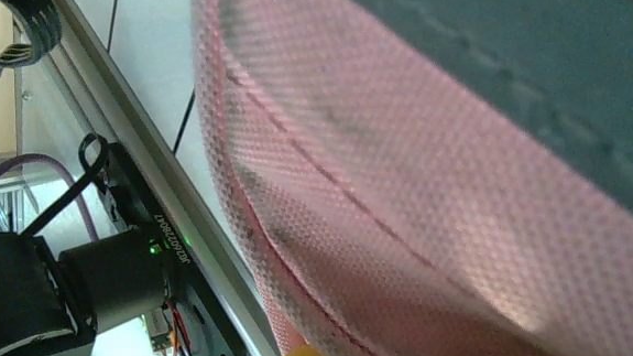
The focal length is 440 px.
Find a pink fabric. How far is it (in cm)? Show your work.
Position in the image: (455, 270)
Endpoints: (324, 355), (504, 118)
Apparent span = sqrt((504 - 324)^2 + (355 - 118)^2) = 298 px
Physical span ≈ 4.9 cm
Distance = focal length * physical span / apparent span = 440 * 4.9 / 298 = 7.2 cm
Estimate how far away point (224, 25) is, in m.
0.080
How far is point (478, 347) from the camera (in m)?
0.071
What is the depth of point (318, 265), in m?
0.081
